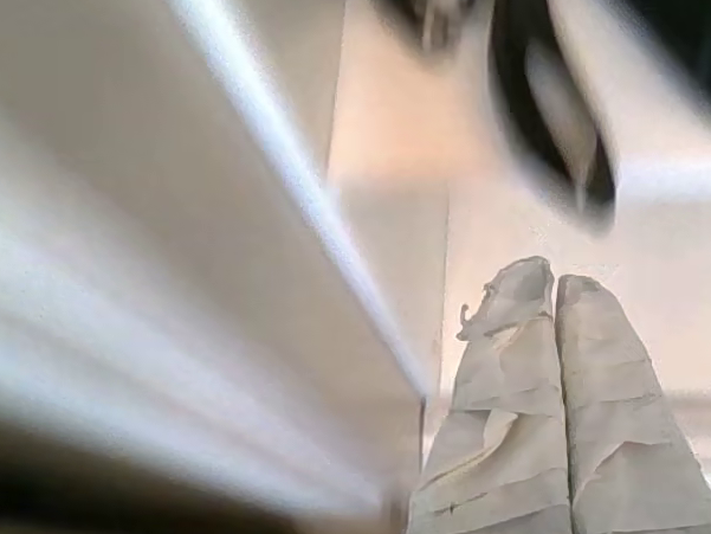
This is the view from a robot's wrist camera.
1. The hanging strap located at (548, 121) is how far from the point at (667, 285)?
52.8cm.
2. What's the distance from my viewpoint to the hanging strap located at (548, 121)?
36.2cm.
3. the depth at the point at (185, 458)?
50.4cm.
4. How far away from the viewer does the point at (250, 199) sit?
39.7cm.
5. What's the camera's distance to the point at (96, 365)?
35.8cm.
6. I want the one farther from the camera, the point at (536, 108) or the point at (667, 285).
The point at (667, 285).
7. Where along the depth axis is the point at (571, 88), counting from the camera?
39.2cm.
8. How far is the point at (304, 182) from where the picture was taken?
43.1cm.
